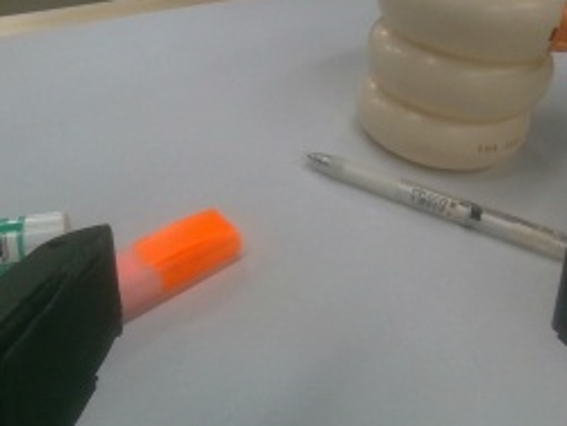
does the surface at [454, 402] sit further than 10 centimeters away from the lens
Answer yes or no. Yes.
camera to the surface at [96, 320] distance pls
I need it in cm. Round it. About 8 centimeters.
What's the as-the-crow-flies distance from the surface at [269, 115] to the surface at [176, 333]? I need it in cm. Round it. About 17 centimeters.
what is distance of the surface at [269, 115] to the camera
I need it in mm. About 310 millimeters.
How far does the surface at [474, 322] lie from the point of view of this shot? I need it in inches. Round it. About 8 inches.
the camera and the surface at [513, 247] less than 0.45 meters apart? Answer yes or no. Yes.
